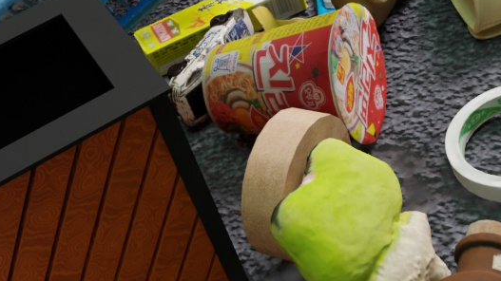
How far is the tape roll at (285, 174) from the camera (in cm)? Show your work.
Endpoints: (325, 112), (254, 249)
Physical span ~ 9.6 cm
Apparent span = sqrt((325 - 254)**2 + (249 - 112)**2) = 154 px
Focal length ~ 870 px
Depth = focal length * physical span / apparent span = 870 * 9.6 / 154 = 54.2 cm
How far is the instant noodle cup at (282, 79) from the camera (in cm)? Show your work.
Endpoints: (201, 78), (386, 78)
Physical span ~ 13.4 cm
Apparent span = 386 - 201 = 185 px
Depth = focal length * physical span / apparent span = 870 * 13.4 / 185 = 63.0 cm
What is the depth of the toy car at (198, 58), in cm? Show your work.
Endpoints: (243, 8), (182, 121)
Physical span ~ 10.2 cm
Apparent span = sqrt((243 - 182)**2 + (121 - 8)**2) = 128 px
Depth = focal length * physical span / apparent span = 870 * 10.2 / 128 = 69.3 cm
